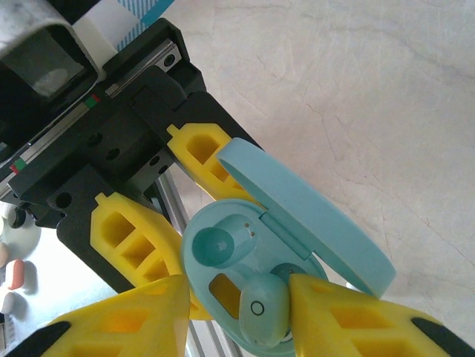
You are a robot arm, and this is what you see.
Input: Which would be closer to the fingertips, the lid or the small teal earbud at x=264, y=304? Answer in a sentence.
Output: That would be the small teal earbud.
